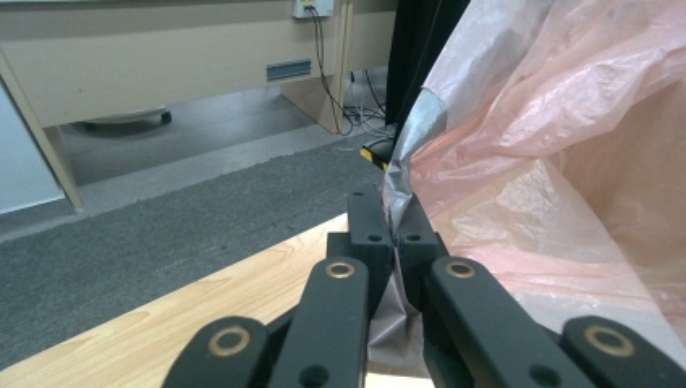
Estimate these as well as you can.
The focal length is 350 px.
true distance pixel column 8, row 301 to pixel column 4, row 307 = 2 cm
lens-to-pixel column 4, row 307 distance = 96 cm
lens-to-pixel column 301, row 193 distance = 145 cm
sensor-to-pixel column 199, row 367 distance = 5 cm
